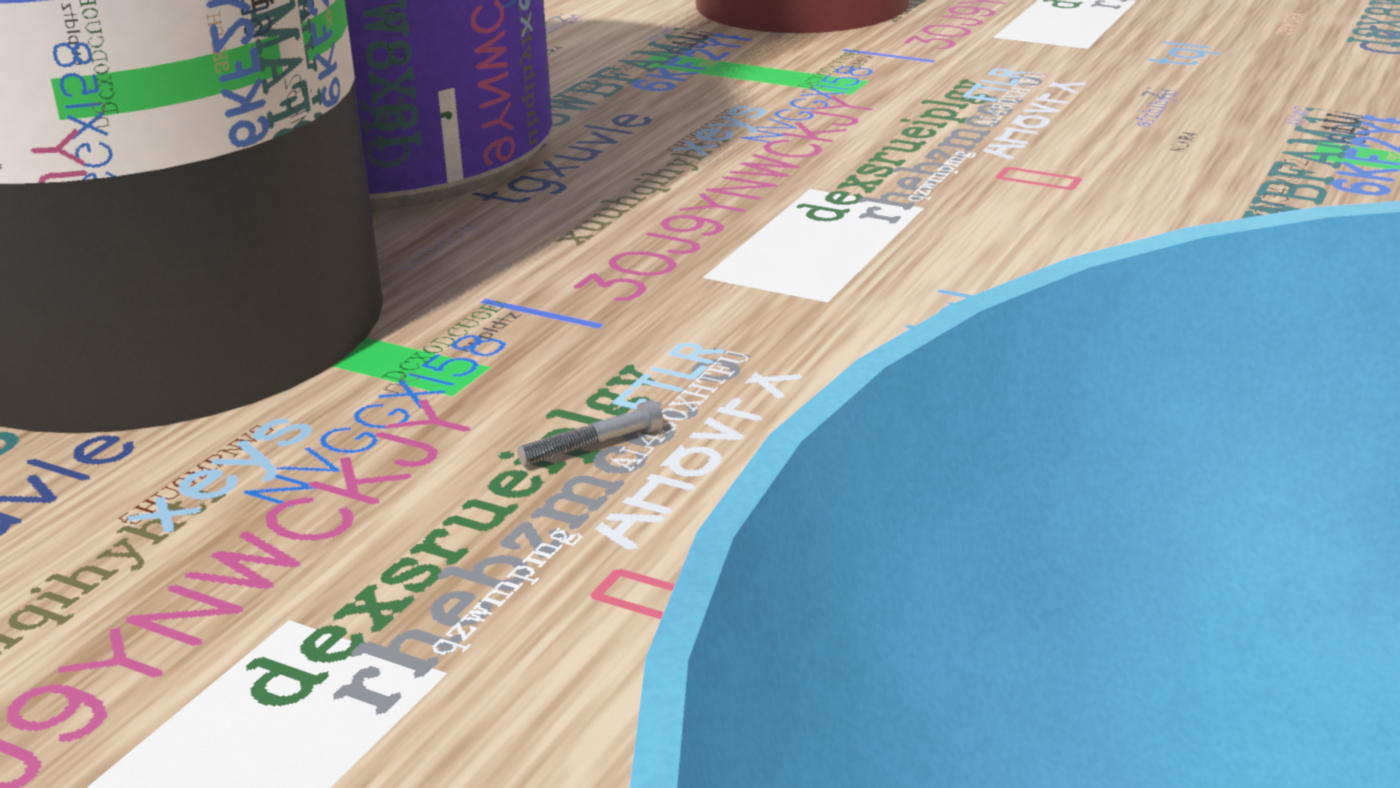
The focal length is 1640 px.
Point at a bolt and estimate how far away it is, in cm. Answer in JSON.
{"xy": [594, 433], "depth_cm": 23.7}
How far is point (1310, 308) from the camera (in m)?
0.180
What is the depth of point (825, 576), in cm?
13.9
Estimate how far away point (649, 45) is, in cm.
41.2
